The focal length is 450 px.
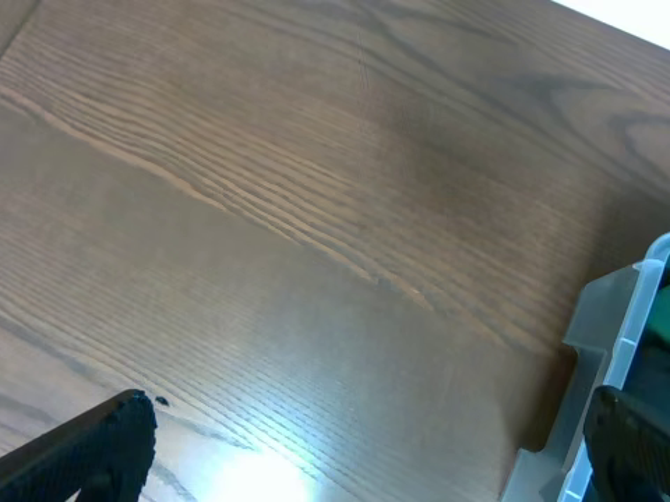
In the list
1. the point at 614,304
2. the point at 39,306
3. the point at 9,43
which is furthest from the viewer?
the point at 9,43

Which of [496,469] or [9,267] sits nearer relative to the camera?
[496,469]

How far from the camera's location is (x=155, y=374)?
0.433 metres

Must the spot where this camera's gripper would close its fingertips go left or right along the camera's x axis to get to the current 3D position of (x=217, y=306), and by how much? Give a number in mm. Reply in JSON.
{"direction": "left", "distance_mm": 116}

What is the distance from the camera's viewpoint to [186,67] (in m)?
0.485

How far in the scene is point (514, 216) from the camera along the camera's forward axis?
434 millimetres

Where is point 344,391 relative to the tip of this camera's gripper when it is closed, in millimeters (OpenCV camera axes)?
(4, 95, 323)

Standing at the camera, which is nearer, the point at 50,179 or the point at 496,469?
the point at 496,469

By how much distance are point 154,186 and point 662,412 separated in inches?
18.20

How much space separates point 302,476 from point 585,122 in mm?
440

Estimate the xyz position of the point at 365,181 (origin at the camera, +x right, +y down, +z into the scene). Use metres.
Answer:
(0.030, -0.069, 0.450)

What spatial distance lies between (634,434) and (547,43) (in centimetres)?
49.1

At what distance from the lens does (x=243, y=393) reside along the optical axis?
0.424 m

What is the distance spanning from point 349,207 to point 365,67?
0.496 ft

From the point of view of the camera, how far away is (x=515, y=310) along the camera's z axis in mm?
419

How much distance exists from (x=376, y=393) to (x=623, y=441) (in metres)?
0.350

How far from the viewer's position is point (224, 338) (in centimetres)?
43.4

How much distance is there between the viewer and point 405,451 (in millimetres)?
405

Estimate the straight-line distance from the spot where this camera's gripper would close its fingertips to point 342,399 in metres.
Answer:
0.337

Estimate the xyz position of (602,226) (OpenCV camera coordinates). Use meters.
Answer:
(0.261, -0.024, 0.426)

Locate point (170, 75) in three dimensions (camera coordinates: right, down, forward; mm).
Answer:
(-172, -184, 485)

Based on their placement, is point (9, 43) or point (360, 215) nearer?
point (360, 215)

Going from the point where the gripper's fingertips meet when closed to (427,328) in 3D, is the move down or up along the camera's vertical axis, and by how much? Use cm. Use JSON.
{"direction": "down", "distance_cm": 3.9}

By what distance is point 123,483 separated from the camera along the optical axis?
0.089 metres

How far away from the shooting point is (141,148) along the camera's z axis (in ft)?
1.551

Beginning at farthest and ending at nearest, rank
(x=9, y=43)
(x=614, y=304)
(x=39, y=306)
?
(x=9, y=43) → (x=39, y=306) → (x=614, y=304)

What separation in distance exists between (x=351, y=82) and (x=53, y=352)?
39.3cm
